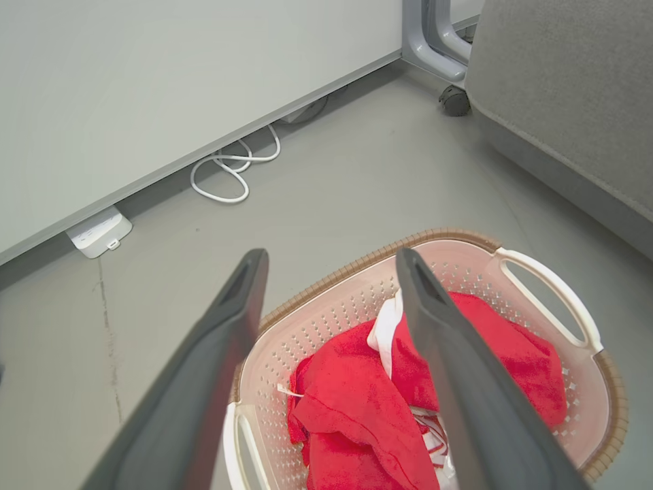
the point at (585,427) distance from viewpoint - 24.9 cm
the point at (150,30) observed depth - 44.8 cm
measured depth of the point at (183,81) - 51.4 cm
